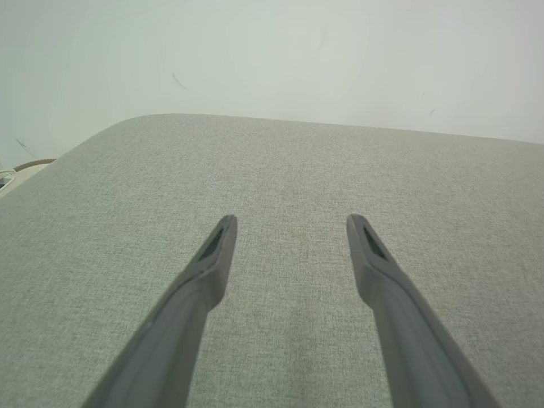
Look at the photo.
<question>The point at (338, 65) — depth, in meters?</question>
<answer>approximately 0.544 meters</answer>
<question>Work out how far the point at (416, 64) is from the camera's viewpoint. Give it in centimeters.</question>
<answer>approximately 53.0 centimeters</answer>
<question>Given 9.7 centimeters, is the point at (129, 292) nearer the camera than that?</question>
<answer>no</answer>
